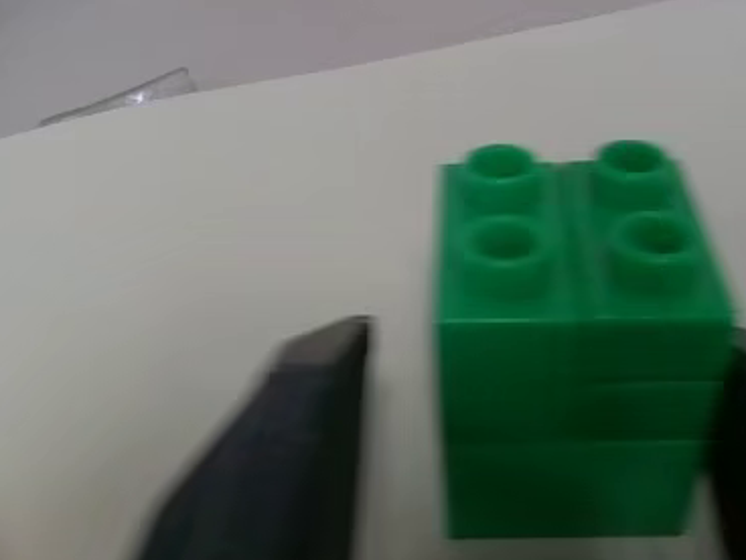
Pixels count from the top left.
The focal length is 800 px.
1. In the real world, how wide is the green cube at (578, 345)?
3.0 cm.
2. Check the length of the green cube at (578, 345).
4.5 cm.
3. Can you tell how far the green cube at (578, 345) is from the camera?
7.9 cm.
